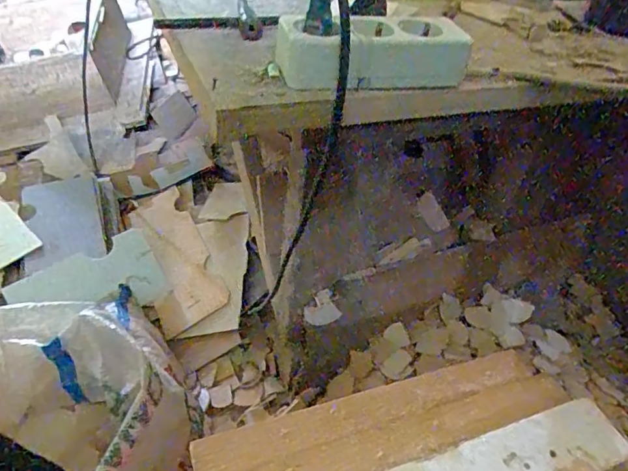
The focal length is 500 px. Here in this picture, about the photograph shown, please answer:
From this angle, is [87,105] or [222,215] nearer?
[222,215]

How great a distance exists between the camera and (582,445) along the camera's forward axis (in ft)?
1.280

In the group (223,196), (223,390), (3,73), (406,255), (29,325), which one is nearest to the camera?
(29,325)

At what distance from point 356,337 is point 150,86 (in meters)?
1.194

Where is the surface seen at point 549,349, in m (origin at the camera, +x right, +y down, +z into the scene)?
(0.377, 0.182, 0.799)

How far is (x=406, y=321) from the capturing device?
79.2cm

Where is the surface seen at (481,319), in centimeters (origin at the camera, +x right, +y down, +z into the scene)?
(27.0, 13.7, 80.7)

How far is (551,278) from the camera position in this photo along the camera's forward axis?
2.639ft

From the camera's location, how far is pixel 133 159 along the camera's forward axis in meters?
1.297

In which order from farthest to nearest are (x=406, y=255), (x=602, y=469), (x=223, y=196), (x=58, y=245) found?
1. (x=223, y=196)
2. (x=58, y=245)
3. (x=406, y=255)
4. (x=602, y=469)

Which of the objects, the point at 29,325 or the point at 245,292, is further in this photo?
the point at 245,292

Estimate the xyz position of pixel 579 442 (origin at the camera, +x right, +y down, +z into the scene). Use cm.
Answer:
(20.8, 16.3, 39.2)

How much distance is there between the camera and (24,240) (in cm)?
95.8

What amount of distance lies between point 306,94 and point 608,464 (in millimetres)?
370

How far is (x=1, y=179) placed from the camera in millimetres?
1286

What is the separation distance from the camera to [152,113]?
4.439ft

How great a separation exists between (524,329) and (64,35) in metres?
1.535

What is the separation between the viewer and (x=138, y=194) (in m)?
1.152

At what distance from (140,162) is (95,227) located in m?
0.361

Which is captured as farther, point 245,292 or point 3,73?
point 3,73

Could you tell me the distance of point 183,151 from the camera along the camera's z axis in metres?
1.248

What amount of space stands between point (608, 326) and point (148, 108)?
1179 millimetres

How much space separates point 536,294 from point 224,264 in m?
0.567
